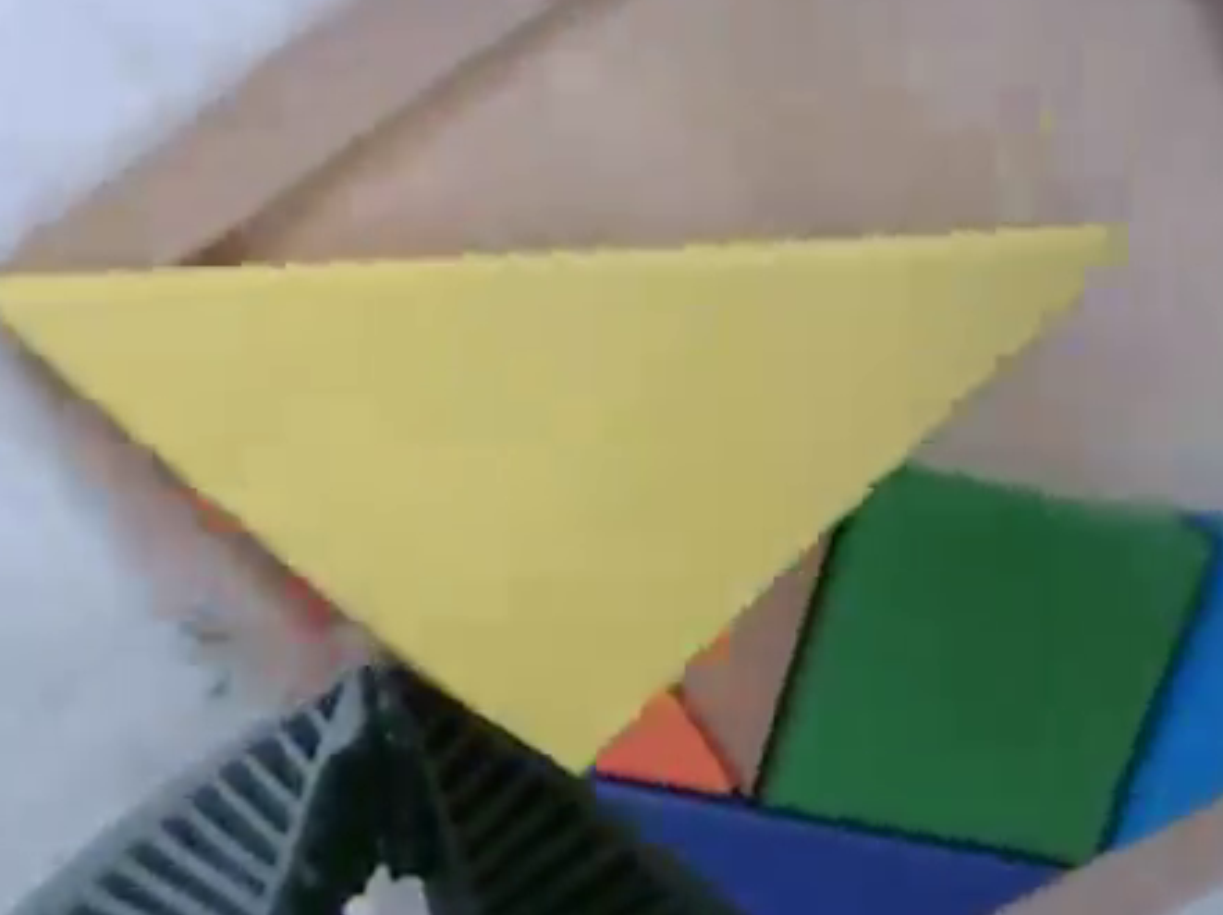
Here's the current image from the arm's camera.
Ignoring left and right, is the red triangle at (664, 750) up or down from the yellow triangle at (539, 461) in the picture?
=> Down.
Up or down in the image: which way must the square at (996, 628) move to reach the yellow triangle at (539, 461)?
=> Up.
Given that the red triangle at (664, 750) won't move, must the square at (996, 628) go left or right to reach it?
=> Left.
Check this for me: is the square at (996, 628) wider than 1.9 centimeters? (Y/N)
=> Y.
Horizontally in the photo, is the path from the yellow triangle at (539, 461) to the square at (996, 628) to the right or to the left?
=> Right.
